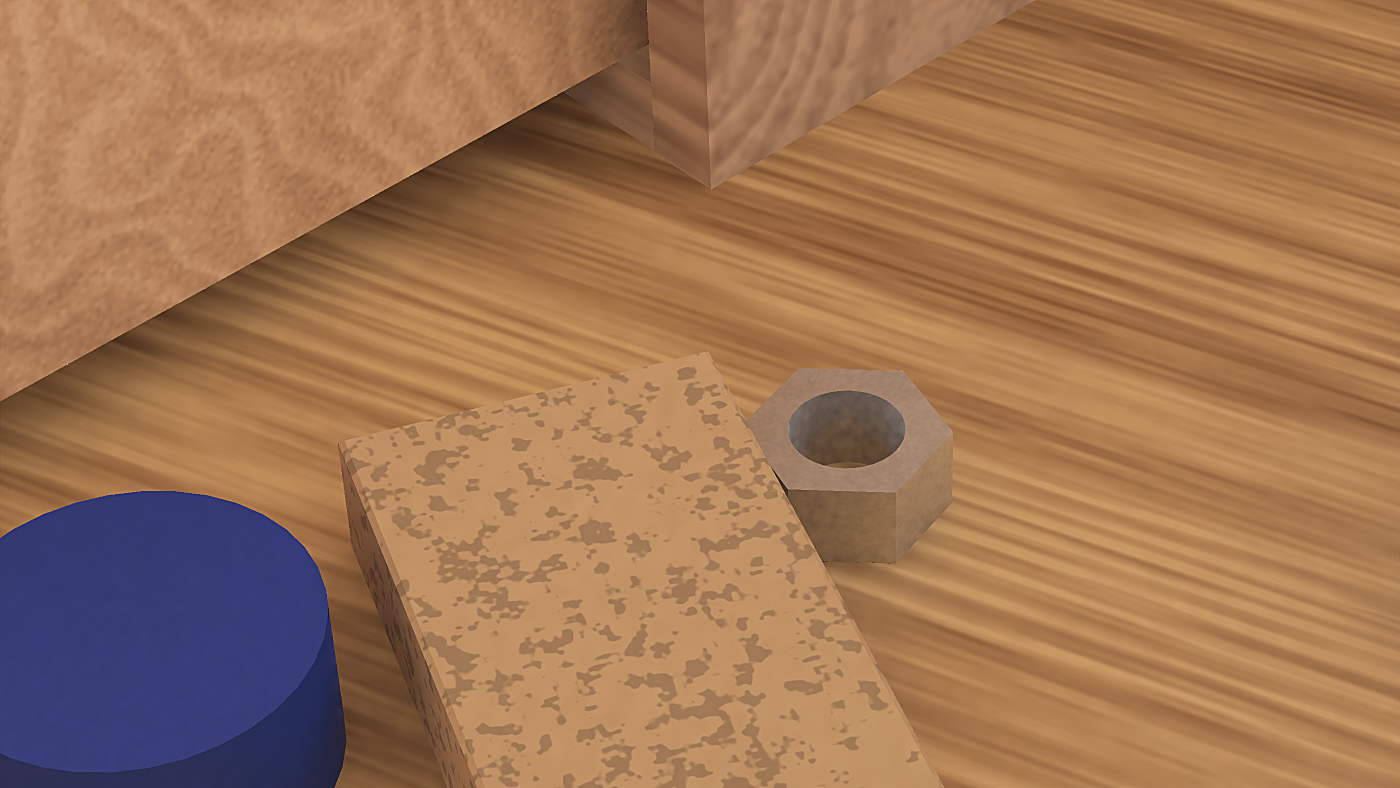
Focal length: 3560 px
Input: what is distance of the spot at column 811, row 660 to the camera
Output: Around 451 mm.
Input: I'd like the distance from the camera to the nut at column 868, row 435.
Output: It's 506 mm away.
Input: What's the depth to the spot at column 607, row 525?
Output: It's roughly 471 mm from the lens.
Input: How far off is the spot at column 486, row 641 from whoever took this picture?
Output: 455 mm, roughly.
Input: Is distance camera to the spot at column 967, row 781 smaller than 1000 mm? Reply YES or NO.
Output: YES
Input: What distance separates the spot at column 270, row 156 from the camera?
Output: About 520 mm.
